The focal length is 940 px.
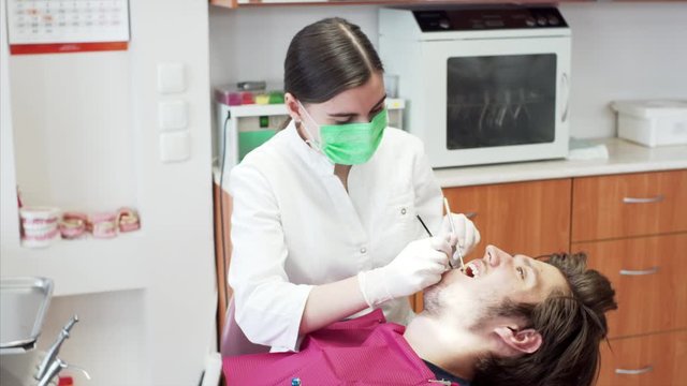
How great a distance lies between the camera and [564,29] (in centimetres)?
321

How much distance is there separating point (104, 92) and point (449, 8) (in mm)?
1186

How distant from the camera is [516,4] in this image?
3.26 metres

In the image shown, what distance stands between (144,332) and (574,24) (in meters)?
1.97

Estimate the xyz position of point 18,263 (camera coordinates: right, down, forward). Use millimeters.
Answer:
(-1021, 221, 2949)

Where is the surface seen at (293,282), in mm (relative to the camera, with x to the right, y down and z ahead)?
(-108, 194, 2025)

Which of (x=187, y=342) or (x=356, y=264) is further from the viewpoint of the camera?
(x=187, y=342)

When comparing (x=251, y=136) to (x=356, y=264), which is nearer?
(x=356, y=264)

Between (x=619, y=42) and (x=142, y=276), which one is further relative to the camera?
(x=619, y=42)

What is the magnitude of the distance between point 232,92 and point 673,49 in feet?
6.14

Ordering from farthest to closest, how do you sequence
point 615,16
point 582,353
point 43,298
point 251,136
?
point 615,16 > point 251,136 > point 43,298 > point 582,353

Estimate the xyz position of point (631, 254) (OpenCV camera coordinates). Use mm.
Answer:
(1002, 214, 3260)

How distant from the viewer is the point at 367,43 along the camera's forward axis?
6.44ft

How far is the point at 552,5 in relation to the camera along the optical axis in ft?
10.8

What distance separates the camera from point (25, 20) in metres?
2.91

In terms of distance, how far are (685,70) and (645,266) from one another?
1.00 m

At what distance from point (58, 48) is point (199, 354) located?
1.12 meters

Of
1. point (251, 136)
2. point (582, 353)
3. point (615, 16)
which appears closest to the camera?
point (582, 353)

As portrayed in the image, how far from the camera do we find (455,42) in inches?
121

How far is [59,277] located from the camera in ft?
9.87

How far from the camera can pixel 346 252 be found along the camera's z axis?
6.72ft

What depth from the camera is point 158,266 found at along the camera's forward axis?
3.10 metres

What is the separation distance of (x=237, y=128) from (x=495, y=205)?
880 millimetres
